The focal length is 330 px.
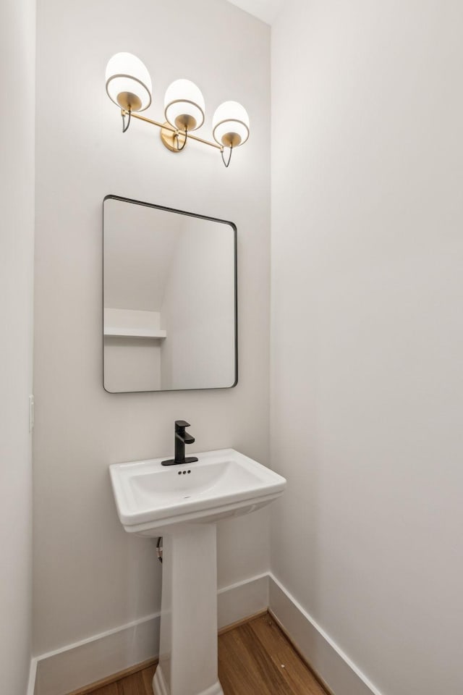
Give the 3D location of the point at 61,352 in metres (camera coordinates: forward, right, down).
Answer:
(1.22, -0.62, 0.02)

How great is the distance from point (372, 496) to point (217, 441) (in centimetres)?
69

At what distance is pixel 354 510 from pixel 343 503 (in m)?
0.05

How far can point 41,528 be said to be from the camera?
46.4 inches

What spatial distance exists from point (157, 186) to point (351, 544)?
1.56 meters

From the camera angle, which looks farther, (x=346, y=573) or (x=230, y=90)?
(x=230, y=90)

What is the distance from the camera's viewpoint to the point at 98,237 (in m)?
1.28

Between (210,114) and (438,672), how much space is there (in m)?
2.11

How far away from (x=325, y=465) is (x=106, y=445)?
0.85 m

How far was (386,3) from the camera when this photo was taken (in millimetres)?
1041

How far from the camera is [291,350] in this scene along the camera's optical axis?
59.0 inches

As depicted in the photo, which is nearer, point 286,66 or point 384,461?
point 384,461

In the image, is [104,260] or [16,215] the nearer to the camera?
[16,215]

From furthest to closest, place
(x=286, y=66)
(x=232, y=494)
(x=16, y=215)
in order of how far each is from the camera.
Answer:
(x=286, y=66) > (x=232, y=494) > (x=16, y=215)

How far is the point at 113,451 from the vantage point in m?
1.30

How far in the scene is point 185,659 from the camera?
112 cm

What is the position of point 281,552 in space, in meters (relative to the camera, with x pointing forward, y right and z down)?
(1.57, 0.23, 0.96)

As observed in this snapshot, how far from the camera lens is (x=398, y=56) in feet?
3.29

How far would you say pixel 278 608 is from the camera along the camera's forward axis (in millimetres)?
1542

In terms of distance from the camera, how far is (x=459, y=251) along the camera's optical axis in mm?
847

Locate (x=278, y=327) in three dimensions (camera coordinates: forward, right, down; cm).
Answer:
(160, 22, -10)

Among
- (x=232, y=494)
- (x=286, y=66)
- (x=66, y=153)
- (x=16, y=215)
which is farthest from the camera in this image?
(x=286, y=66)

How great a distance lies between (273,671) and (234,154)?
219cm
